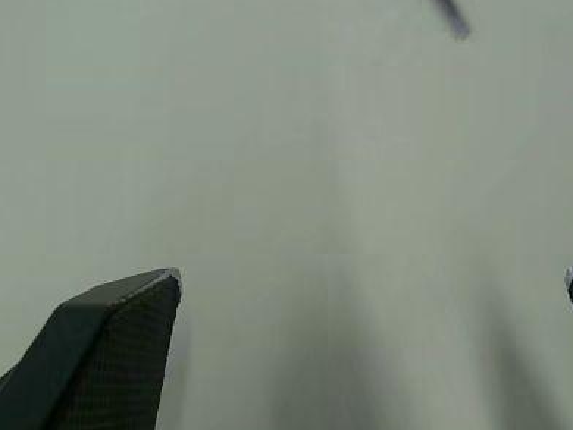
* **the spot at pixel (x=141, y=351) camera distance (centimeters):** 8
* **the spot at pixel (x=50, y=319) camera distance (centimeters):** 7
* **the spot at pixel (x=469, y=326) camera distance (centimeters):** 13
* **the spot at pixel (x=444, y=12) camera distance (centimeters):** 18
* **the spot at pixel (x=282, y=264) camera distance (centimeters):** 13
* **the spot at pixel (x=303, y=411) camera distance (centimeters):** 12
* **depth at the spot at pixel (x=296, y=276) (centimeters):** 13
